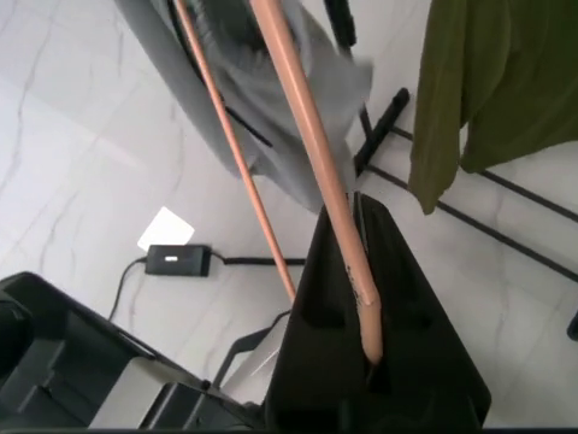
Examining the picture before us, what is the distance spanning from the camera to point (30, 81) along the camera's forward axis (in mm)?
1698

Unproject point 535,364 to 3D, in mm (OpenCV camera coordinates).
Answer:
(628, 377, 944)

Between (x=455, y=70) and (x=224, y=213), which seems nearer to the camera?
(x=455, y=70)

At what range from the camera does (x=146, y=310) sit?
1.268m

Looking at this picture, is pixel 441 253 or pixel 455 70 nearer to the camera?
pixel 455 70

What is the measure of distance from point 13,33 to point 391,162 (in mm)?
1796

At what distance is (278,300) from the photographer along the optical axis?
1.166 m

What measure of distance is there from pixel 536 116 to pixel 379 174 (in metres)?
0.667

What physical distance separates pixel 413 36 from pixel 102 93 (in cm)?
119.7

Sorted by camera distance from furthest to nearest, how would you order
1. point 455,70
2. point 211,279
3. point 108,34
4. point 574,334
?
point 108,34, point 211,279, point 574,334, point 455,70

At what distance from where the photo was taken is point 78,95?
63.39 inches

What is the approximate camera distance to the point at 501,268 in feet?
3.354

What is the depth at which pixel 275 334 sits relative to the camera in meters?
0.895

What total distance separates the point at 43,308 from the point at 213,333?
0.798 m

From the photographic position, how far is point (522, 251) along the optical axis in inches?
39.97

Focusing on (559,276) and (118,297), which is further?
(118,297)

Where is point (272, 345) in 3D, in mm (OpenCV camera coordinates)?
(-36, 289, 888)

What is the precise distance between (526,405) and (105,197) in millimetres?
1449

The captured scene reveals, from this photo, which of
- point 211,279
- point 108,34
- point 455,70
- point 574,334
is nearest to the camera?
point 455,70

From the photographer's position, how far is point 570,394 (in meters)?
0.905

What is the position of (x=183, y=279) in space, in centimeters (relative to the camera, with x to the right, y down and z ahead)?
(-33.3, 19.6, 127.2)

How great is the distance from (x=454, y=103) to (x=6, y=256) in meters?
1.598

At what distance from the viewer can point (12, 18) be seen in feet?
6.100
